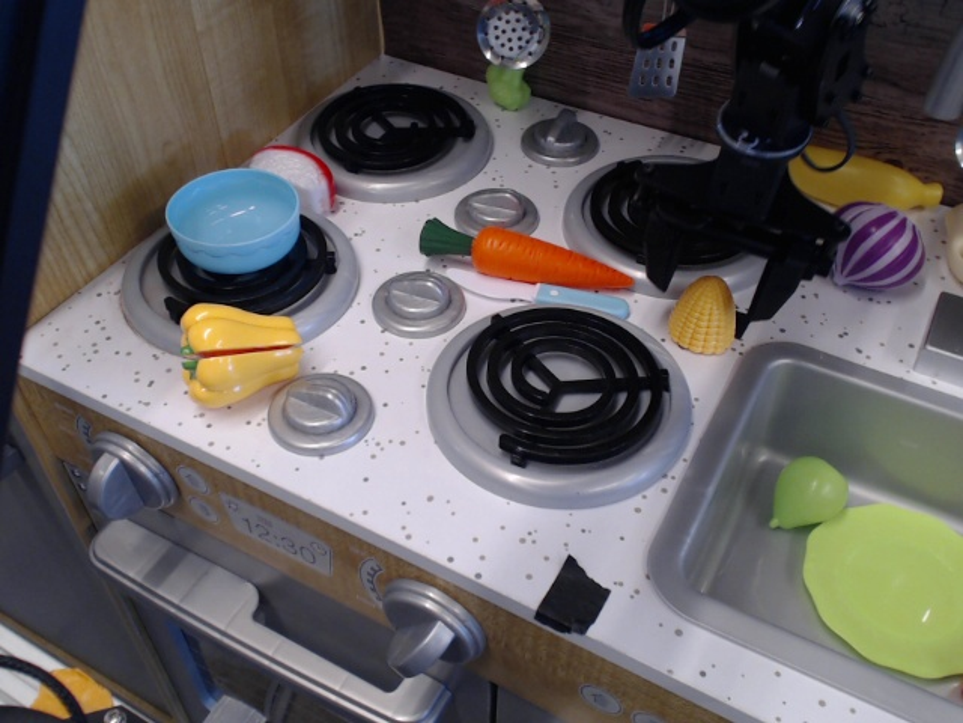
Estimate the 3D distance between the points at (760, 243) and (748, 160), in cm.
5.4
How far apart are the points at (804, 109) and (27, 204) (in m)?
0.324
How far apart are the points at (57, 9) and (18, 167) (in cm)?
2.4
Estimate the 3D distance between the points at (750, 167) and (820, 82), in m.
0.057
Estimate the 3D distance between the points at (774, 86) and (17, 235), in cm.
31.2
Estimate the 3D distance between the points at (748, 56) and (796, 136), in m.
0.044
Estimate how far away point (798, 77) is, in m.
0.364
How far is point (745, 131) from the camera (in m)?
0.396
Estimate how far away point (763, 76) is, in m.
0.373
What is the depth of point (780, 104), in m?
0.374
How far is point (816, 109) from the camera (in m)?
0.370
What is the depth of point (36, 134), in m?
0.137
